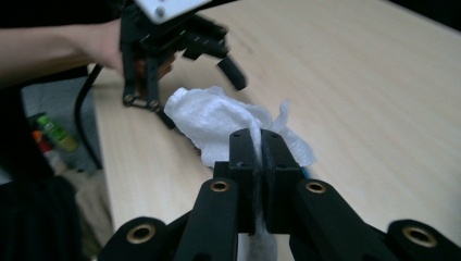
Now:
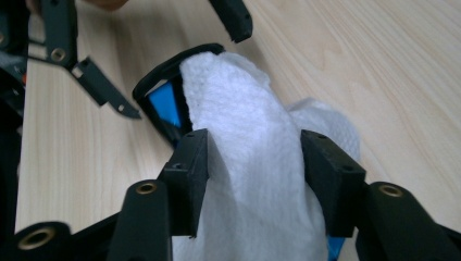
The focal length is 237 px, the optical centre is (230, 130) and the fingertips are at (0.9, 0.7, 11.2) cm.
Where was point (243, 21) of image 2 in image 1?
[240, 79]
